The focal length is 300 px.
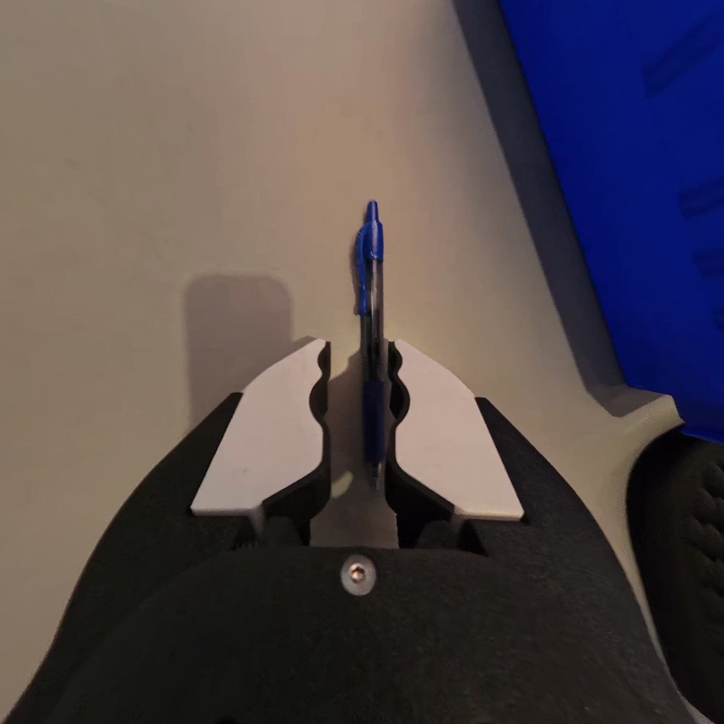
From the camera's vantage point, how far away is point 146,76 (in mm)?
138

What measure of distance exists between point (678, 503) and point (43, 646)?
0.321 m

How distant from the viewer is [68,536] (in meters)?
0.140

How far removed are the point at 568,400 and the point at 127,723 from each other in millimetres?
201

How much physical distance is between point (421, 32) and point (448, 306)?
139 millimetres

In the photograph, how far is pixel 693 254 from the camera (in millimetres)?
120

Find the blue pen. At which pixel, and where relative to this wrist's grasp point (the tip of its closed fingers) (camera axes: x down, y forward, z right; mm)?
(372, 313), offset (-16, 5, 6)

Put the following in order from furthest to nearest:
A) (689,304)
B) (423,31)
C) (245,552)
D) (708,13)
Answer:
1. (423,31)
2. (689,304)
3. (708,13)
4. (245,552)

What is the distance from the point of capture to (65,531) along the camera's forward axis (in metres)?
0.140

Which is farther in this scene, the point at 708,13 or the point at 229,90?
the point at 229,90

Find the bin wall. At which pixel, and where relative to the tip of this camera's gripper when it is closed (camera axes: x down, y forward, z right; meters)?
(626, 196), offset (-0.066, -0.009, 0.119)

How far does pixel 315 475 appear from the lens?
2.74 inches

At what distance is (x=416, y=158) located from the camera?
0.514ft

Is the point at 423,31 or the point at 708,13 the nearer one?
the point at 708,13

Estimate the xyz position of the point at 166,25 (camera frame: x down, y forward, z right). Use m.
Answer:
(-0.153, 0.138, -0.089)

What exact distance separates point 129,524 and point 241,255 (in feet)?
0.398

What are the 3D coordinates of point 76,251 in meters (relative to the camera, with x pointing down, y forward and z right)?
(-0.050, 0.137, -0.128)

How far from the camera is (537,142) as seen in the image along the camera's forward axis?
16.6 cm

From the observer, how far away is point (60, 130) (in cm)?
13.4
